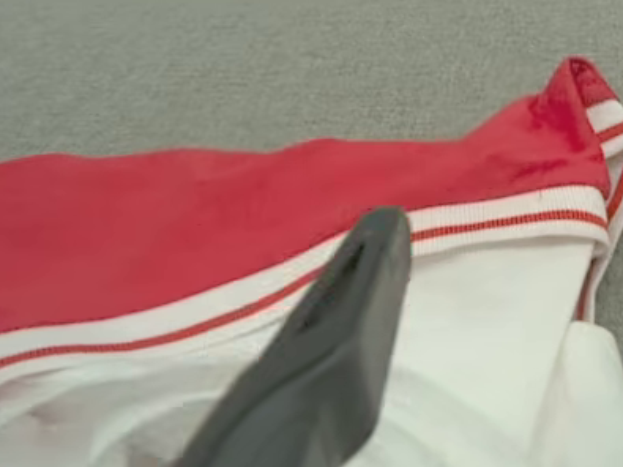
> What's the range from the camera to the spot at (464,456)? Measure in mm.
143 millimeters
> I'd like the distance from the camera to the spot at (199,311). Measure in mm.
214 millimeters
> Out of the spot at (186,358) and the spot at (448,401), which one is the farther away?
The spot at (186,358)
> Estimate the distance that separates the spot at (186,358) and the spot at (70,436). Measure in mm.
27 millimeters
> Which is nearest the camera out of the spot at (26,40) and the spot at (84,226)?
The spot at (84,226)
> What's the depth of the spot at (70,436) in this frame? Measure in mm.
189 millimeters
